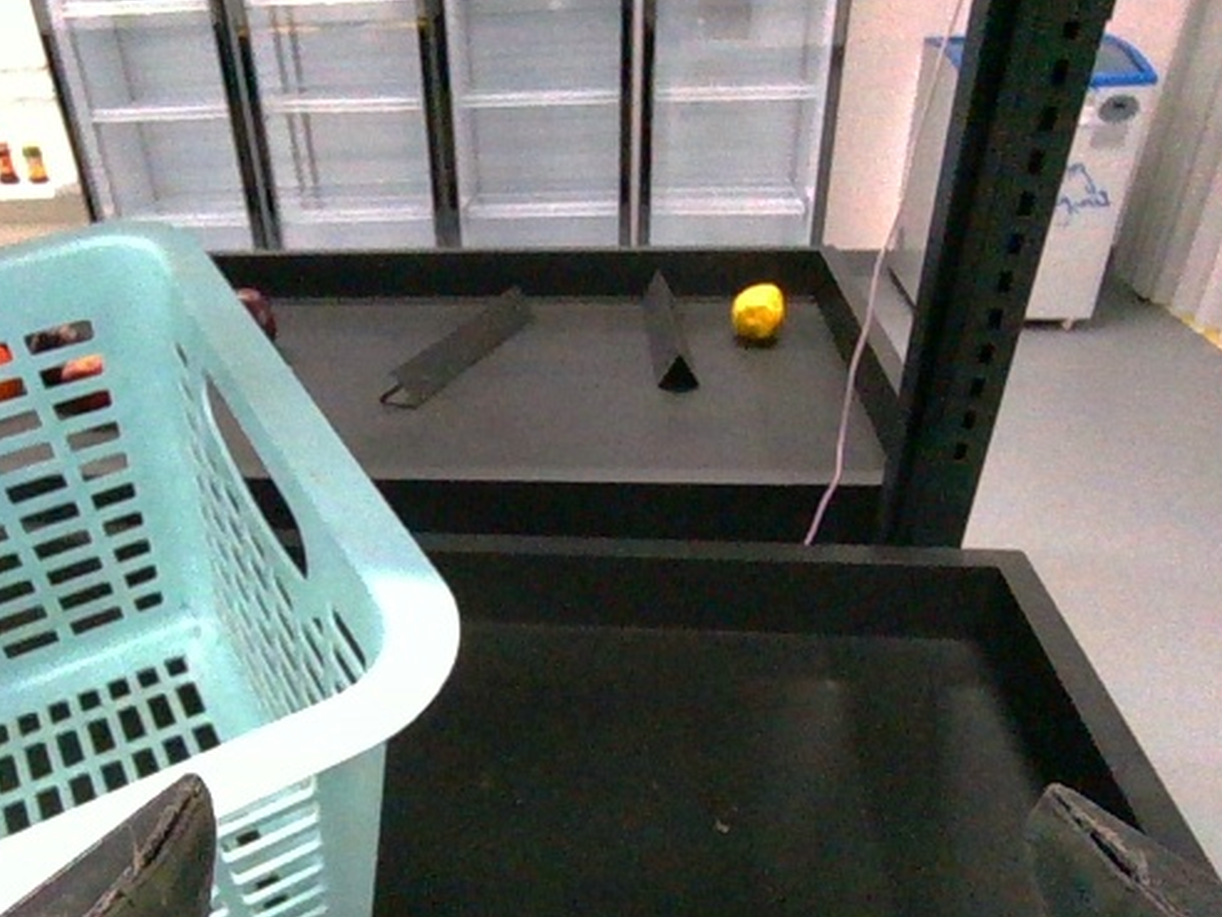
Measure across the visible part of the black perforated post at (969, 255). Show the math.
Actual size ≈ 7.4 cm
Edge pixels: (927, 243), (1035, 274)
Size in pixels = √((1035 − 927)² + (274 − 243)²) = 112 px
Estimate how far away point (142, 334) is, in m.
0.400
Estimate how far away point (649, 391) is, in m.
1.204
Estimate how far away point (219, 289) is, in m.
0.356
